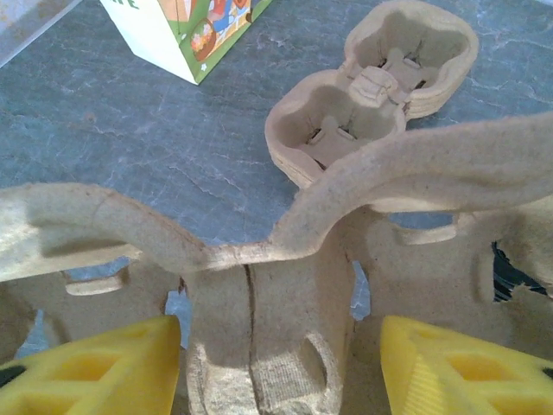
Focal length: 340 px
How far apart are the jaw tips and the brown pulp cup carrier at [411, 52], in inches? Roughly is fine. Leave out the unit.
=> 13
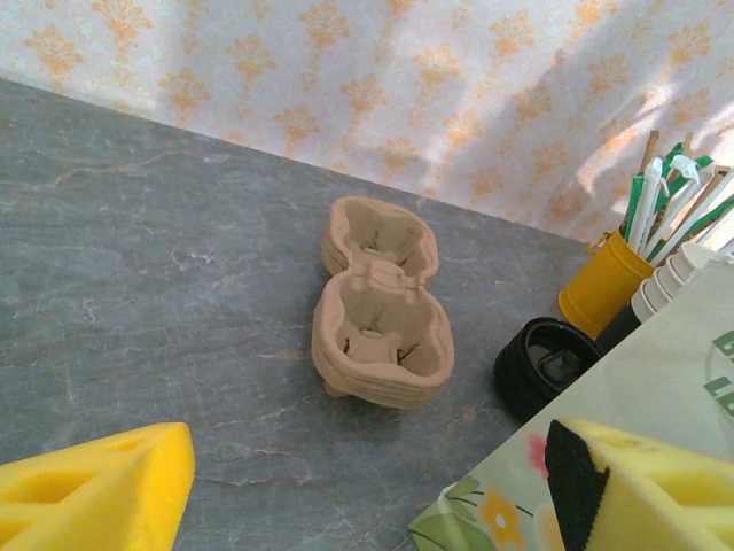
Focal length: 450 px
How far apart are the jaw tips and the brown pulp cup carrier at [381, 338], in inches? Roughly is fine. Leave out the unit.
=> 11
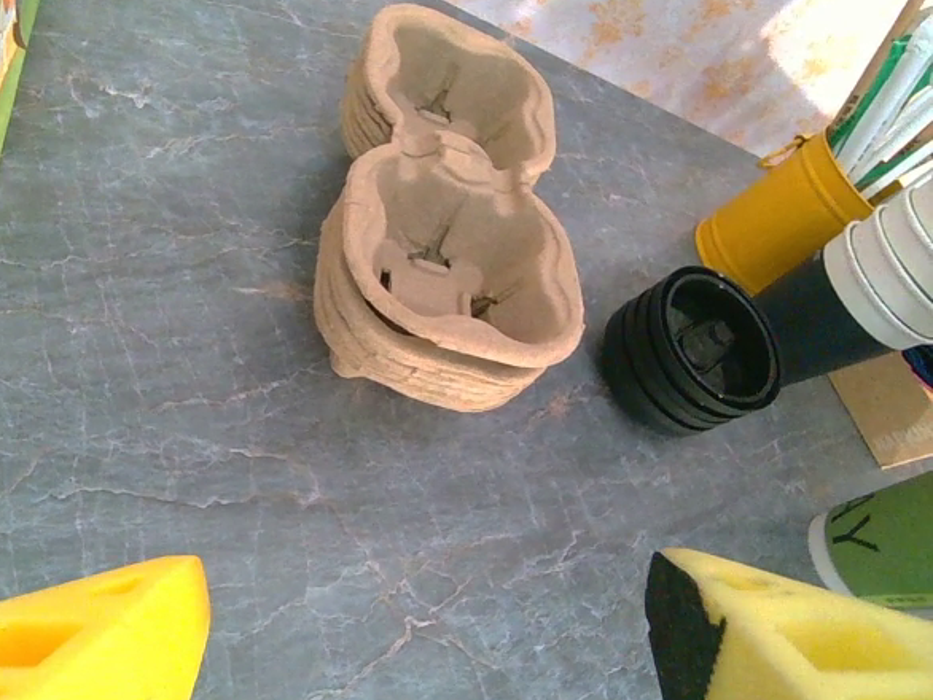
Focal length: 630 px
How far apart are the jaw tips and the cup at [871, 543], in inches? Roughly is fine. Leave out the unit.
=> 16
